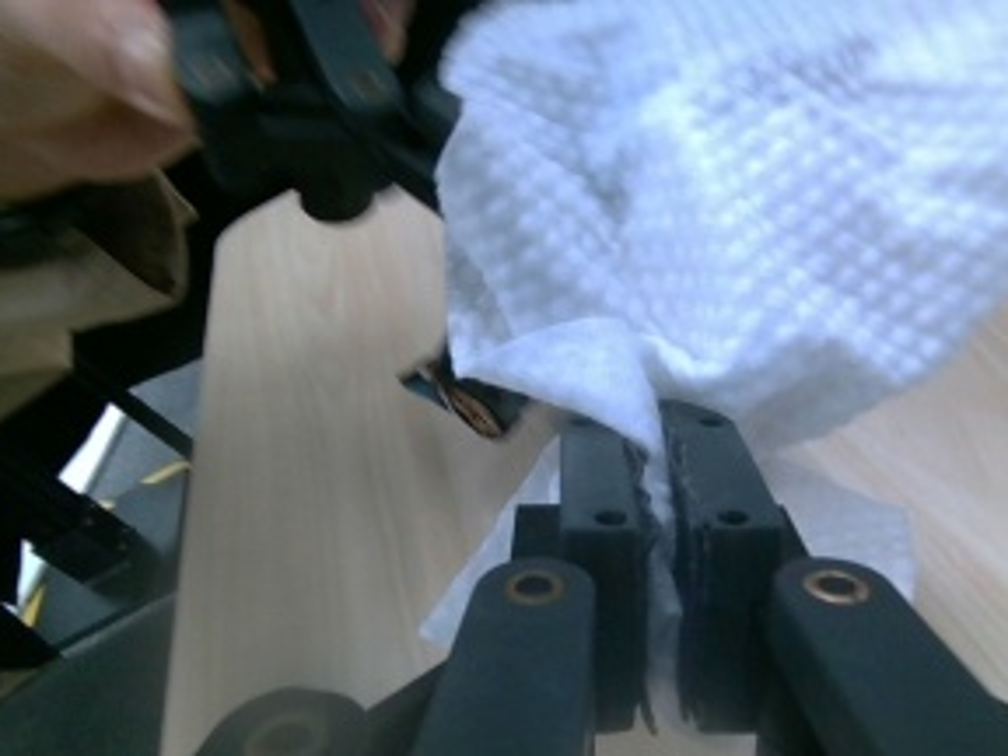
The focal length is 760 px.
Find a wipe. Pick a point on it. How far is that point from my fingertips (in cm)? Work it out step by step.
Where the fingertips would meet: pixel (636, 463), depth ≈ 11.2 cm
Wipe: pixel (750, 180), depth ≈ 10.6 cm
Forward = object depth - fingertip depth = 10.6 - 11.2 = -0.6 cm
Right of the fingertips ≈ 1.6 cm
Down from the fingertips ≈ -4.0 cm
Total distance = √(forward² + right² + down²) = √((-0.6)² + 1.6² + (-4.0)²) = 4.3 cm
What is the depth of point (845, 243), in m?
0.104
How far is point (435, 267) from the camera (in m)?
0.362
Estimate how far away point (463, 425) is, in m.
0.277
